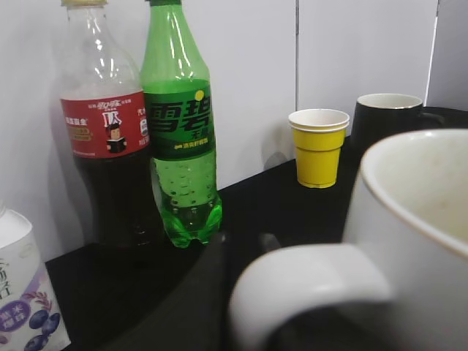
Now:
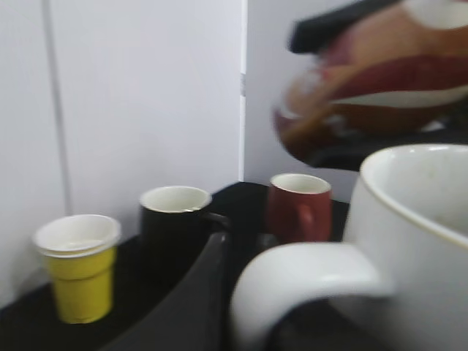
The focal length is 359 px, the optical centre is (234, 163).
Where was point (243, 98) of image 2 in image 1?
[436, 18]
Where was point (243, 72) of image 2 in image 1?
out of view
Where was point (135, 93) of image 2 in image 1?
[346, 11]
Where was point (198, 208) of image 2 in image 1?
[412, 107]
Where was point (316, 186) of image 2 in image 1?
out of view
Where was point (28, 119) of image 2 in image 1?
[277, 31]
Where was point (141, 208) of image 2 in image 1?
[356, 107]
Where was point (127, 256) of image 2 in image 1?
hidden
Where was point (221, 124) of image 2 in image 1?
[412, 45]
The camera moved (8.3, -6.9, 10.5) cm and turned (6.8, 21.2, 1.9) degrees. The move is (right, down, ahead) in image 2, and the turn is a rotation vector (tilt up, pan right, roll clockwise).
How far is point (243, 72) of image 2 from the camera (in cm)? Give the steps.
Match in image 1: out of view, so can't triangulate
Estimated depth ≈ 75.1 cm
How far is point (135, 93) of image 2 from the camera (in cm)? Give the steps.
Match in image 1: (346, 11)
Lens distortion: small
Corrected for the turn = (346, 11) rotated by (-6.8, -21.2, -1.9) degrees = (204, 63)
Parallax in x = 204 - 135 = 69 px
Pixels from centre = 204 - 234 = -30 px
Depth = (focal length · move right - pixels from centre · move ahead) / parallax = (359 · 8.3 - (-30) · 10.5) / 69 = (2979.7 - (-315)) / 69 = 3294.7 / 69 = 47.7 cm
